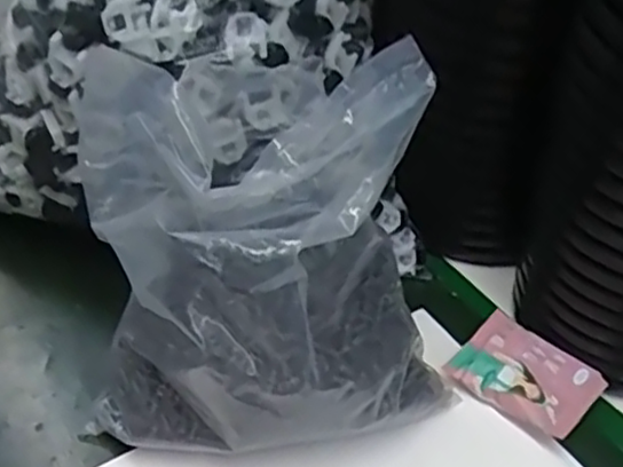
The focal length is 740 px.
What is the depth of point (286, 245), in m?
0.296
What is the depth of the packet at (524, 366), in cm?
42.1
